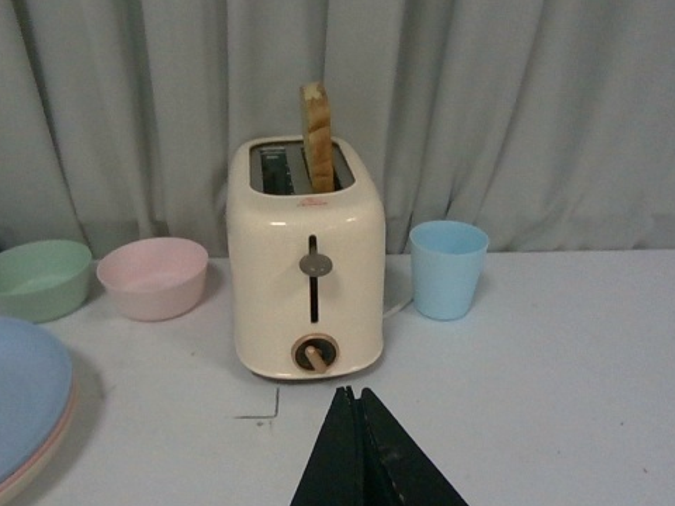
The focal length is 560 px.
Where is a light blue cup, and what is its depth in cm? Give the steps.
Location: (449, 270)
Endpoints: (449, 221), (449, 321)
Apparent size = 321 - 221 = 100 px
True size ~ 10.5 cm
Depth = focal length * true size / apparent size = 560 * 10.5 / 100 = 58.8 cm
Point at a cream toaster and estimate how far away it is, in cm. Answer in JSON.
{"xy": [305, 276], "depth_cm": 42.8}
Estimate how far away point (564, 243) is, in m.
0.69
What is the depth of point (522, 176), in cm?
62.3
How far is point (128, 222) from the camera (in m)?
0.66
